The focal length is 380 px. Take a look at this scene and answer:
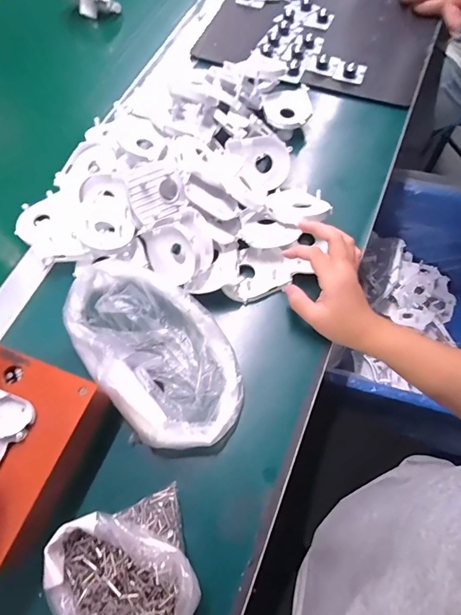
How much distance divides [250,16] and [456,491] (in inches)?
29.94

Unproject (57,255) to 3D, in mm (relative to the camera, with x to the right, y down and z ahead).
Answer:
(-198, -58, 439)

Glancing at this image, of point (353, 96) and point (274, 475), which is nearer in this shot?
point (274, 475)

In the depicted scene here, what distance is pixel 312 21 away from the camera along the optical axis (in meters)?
0.655

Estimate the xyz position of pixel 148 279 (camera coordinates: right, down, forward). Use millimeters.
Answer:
(-89, -30, 413)

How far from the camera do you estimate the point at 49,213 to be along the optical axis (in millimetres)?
487

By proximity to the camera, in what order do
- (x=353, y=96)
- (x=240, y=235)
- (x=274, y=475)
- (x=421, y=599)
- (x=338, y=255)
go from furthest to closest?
(x=353, y=96) → (x=240, y=235) → (x=338, y=255) → (x=274, y=475) → (x=421, y=599)

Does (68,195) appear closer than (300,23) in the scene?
Yes

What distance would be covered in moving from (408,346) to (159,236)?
29.3 cm

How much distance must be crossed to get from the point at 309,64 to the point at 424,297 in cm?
49.5

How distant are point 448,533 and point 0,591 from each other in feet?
1.150

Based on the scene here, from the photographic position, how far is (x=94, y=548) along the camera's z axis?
1.002ft

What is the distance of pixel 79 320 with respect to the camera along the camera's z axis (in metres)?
0.404

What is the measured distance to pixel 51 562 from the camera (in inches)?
11.04

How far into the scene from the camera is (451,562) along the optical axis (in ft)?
0.681

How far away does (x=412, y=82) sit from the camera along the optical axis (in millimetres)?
598

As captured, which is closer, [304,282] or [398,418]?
[304,282]

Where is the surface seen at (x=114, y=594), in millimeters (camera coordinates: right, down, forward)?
(-93, 232, 292)

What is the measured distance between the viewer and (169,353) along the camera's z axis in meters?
0.411

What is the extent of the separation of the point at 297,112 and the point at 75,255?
367mm

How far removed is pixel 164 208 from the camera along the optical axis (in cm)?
45.8

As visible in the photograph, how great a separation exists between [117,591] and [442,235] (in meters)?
0.804

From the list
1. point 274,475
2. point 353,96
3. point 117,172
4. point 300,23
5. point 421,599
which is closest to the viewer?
point 421,599
